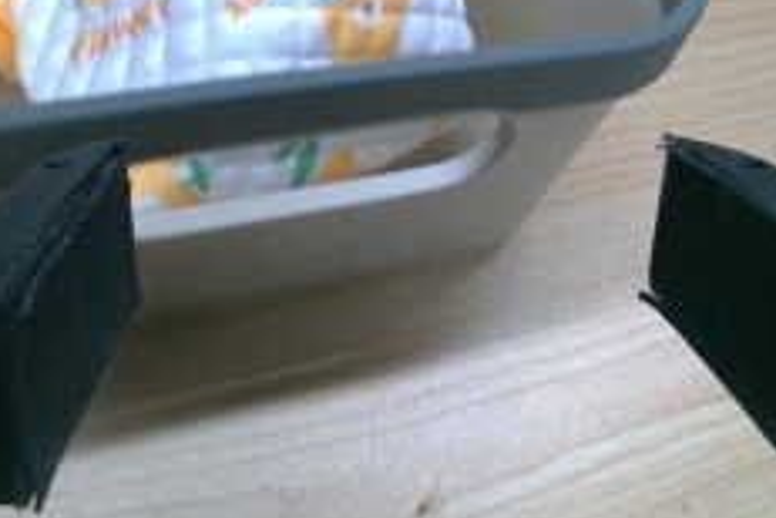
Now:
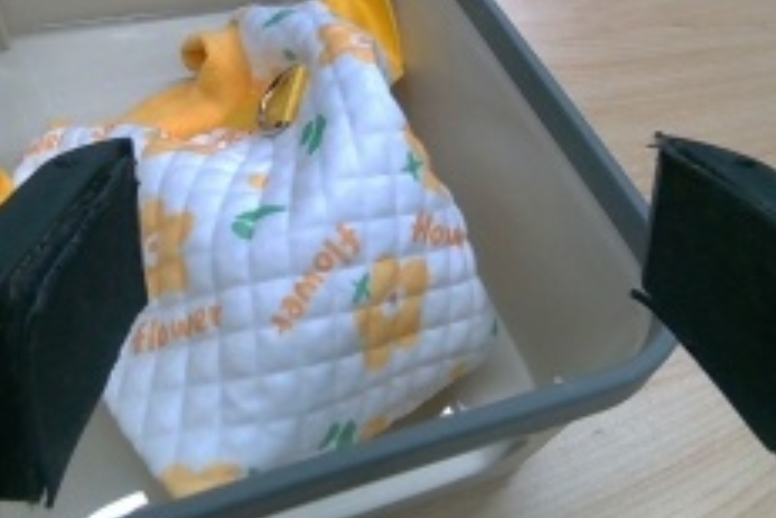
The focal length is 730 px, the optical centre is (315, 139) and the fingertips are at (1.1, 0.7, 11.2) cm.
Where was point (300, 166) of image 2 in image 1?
out of view
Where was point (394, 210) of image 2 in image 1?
out of view
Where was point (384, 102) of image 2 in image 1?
out of view
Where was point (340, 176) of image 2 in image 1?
out of view
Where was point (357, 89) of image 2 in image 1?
out of view
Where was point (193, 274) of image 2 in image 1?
out of view
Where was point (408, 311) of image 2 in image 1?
[385, 28]
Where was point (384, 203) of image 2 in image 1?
out of view
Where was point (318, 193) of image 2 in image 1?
out of view
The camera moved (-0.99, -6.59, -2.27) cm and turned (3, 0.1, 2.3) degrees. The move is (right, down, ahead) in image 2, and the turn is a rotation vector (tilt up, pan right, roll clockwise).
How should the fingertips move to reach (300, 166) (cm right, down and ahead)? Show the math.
Same point in image 1: out of view, so can't triangulate
Depth by eye ≈ 20.6 cm
Right of the camera = (x − centre x) × depth / focal length = (300 − 315) × 20.6 / 730 = -0.4 cm
Down from the camera = (y − centre y) × depth / focal length = (166 − 139) × 20.6 / 730 = 0.8 cm
From the fingertips = (right, down, depth) − fingertips = (-0.4, 0.8, 20.6) − (1.1, 0.7, 11.2) = (-1.5, 0.1, 9.4) cm
Between the fingers? no
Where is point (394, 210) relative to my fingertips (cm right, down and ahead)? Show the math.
Same point in image 1: out of view, so can't triangulate
Depth by eye ≈ 19.9 cm
Right of the camera = (x − centre x) × depth / focal length = (394 − 315) × 19.9 / 730 = 2.2 cm
Down from the camera = (y − centre y) × depth / focal length = (210 − 139) × 19.9 / 730 = 1.9 cm
From the fingertips = (right, down, depth) − fingertips = (2.2, 1.9, 19.9) − (1.1, 0.7, 11.2) = (1.1, 1.2, 8.7) cm
Between the fingers? no
